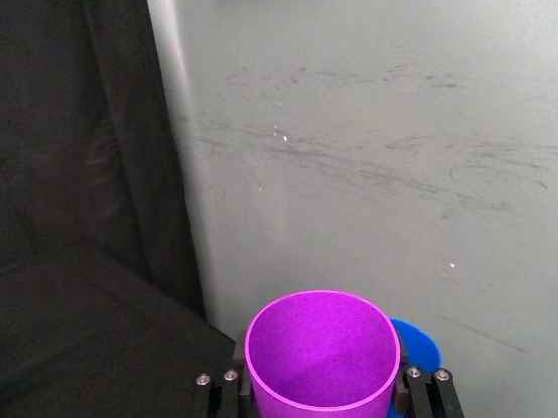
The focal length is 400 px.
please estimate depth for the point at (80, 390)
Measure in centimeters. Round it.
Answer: Around 43 cm.
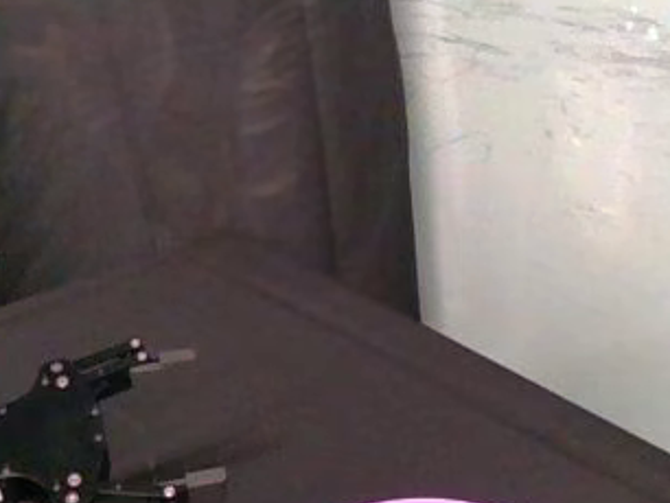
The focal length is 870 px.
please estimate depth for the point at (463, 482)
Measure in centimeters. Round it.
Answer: Around 52 cm.
